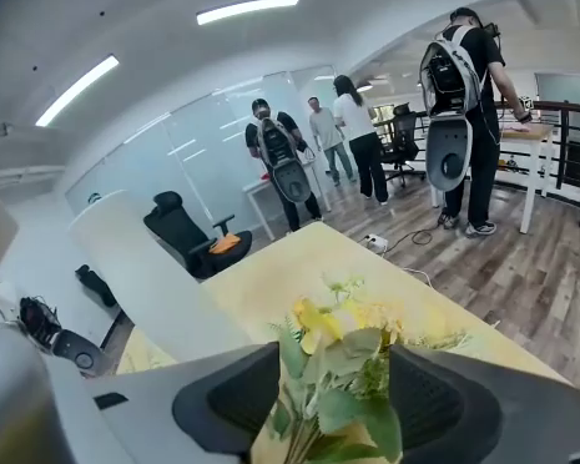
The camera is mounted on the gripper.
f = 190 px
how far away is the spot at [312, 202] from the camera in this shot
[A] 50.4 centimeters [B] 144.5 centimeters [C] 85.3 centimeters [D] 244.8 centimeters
D
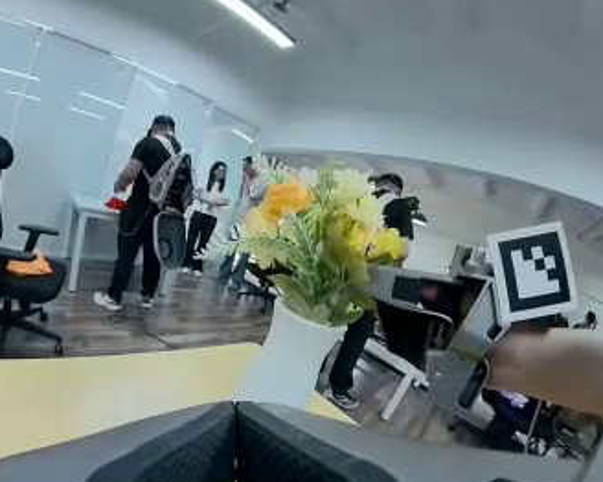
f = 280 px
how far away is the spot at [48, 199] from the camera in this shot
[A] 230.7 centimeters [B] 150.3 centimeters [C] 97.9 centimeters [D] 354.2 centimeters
A
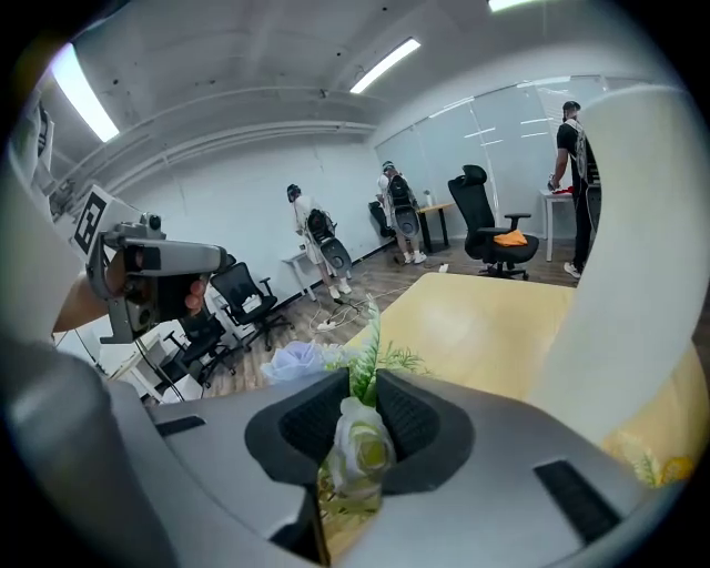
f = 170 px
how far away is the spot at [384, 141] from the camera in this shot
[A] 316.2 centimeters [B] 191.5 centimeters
A
